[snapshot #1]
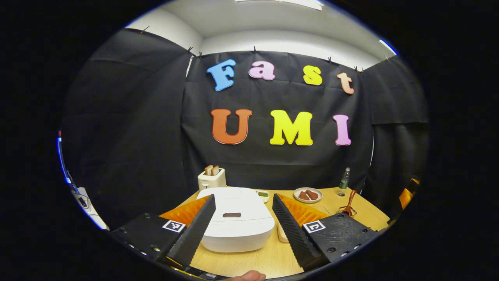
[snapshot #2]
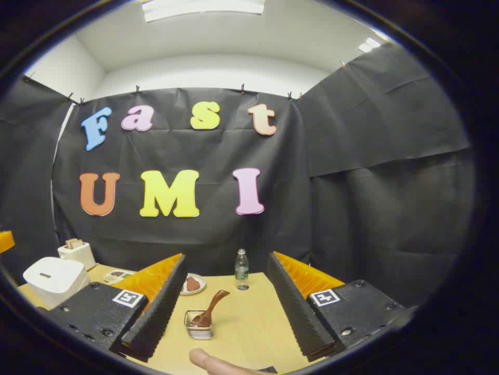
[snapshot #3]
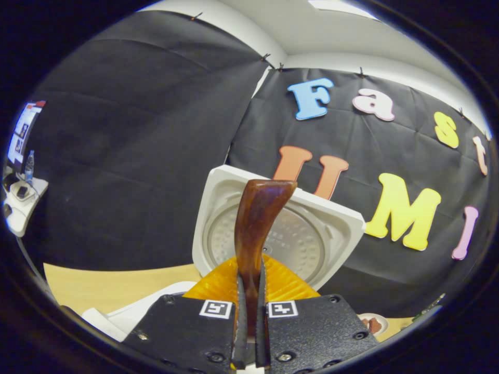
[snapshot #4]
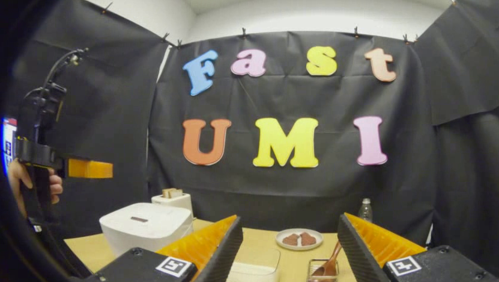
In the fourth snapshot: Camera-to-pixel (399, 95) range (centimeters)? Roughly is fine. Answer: 86 cm.
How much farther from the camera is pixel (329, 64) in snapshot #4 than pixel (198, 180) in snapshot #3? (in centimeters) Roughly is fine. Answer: 27 cm.
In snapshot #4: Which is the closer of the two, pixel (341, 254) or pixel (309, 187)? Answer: Pixel (341, 254).
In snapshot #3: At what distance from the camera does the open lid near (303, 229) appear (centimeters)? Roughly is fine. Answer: 18 cm.
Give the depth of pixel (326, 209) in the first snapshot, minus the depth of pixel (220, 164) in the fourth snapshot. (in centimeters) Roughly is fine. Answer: -62 cm.
